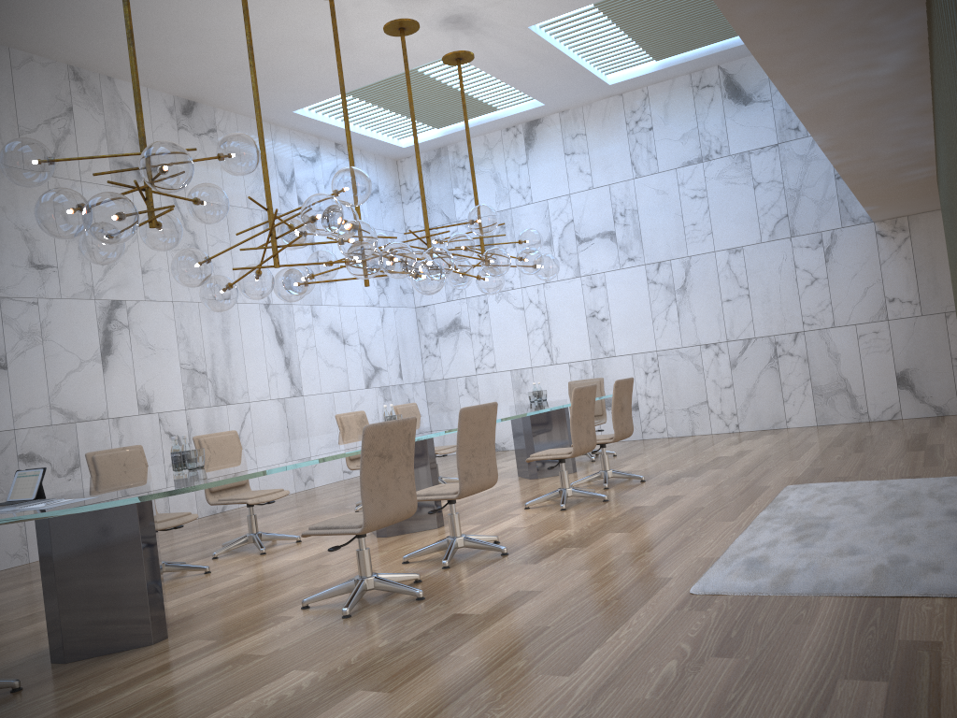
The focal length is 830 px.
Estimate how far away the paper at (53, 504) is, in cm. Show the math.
Edge pixels: (5, 508), (91, 498)
Physical size ≈ 39.7 cm
Size in the image = √((91 − 5)² + (508 − 498)²) = 87 px
Distance = focal length × physical size / size in the image = 830 × 39.7 / 87 = 378.7 cm
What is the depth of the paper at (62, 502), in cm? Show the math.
Edge pixels: (26, 506), (91, 498)
Physical size ≈ 29.8 cm
Size in the image = √((91 − 26)² + (506 − 498)²) = 65 px
Distance = focal length × physical size / size in the image = 830 × 29.8 / 65 = 380.5 cm
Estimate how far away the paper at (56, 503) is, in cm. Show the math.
Edge pixels: (11, 509), (92, 497)
Physical size ≈ 37.3 cm
Size in the image = √((92 − 11)² + (509 − 497)²) = 82 px
Distance = focal length × physical size / size in the image = 830 × 37.3 / 82 = 377.5 cm
